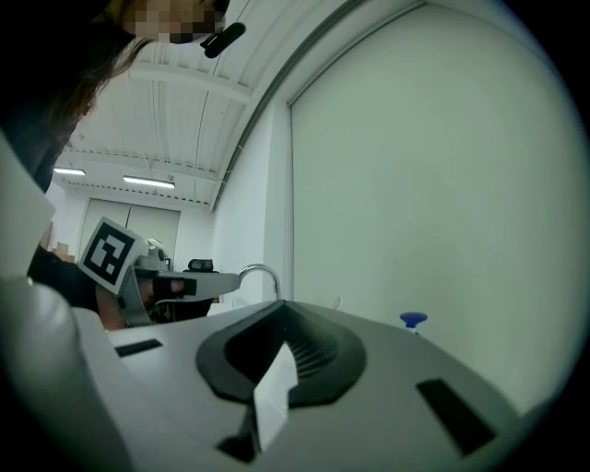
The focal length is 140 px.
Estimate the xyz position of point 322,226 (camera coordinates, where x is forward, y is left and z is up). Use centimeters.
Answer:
(64.4, -13.9, 4.2)

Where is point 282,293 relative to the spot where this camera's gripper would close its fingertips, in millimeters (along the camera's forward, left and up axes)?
(604, 47, -260)

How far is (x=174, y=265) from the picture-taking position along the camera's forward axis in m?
3.238

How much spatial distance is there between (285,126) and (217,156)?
1.798 m

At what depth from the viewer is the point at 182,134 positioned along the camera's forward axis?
1.514 m

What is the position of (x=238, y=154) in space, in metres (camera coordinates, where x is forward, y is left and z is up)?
(2.065, 0.912, 1.360)

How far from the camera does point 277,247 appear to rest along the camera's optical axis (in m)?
0.753

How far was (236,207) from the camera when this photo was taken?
140.6cm

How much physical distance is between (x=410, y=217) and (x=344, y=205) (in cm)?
26.2

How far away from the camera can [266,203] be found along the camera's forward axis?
0.769 meters

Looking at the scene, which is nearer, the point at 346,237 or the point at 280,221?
the point at 346,237

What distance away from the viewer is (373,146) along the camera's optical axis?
0.458 m

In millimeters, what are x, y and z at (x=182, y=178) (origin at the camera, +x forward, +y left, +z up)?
(2619, 2549, 1324)

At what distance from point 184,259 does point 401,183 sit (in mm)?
4724

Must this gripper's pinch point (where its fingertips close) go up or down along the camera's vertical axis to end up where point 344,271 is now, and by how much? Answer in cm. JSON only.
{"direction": "down", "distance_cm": 8.9}

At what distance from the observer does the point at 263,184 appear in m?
0.838

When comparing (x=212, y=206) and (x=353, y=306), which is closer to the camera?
(x=353, y=306)

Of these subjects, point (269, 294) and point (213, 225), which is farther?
point (213, 225)

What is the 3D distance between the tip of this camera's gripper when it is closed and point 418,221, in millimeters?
450

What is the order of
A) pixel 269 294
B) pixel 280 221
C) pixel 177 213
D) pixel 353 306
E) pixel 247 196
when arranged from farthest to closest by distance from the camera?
pixel 177 213, pixel 247 196, pixel 280 221, pixel 269 294, pixel 353 306

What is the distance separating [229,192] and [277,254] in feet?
6.065

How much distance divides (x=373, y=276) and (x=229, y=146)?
2.299m

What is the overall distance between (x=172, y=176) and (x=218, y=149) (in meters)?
1.556

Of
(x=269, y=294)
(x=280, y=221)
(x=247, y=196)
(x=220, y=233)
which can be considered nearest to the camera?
(x=269, y=294)

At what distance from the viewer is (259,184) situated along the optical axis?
899mm

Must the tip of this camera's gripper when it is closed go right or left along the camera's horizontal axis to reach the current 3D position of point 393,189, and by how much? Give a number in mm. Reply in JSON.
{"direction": "right", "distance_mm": 346}

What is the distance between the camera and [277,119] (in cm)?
98.2
